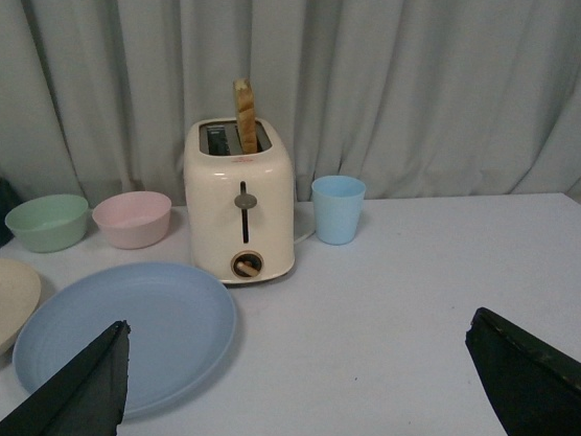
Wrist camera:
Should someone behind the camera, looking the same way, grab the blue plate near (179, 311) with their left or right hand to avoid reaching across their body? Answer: left
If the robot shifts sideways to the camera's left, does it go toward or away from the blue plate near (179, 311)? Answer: toward
